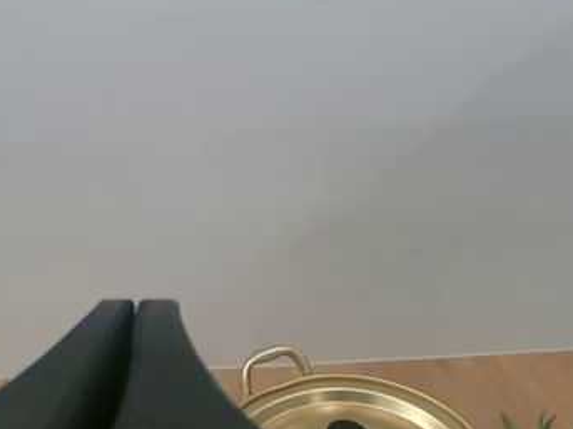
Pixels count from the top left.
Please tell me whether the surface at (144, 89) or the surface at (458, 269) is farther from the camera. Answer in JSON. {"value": "surface at (458, 269)"}
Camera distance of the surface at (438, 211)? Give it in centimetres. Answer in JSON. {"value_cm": 55.8}
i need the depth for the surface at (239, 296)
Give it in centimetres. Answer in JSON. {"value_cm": 57.2}
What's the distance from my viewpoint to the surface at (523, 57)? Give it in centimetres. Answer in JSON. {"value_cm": 51.3}
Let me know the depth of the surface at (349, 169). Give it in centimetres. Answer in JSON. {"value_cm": 53.5}
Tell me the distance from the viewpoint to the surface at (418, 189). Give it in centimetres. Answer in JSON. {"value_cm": 54.8}
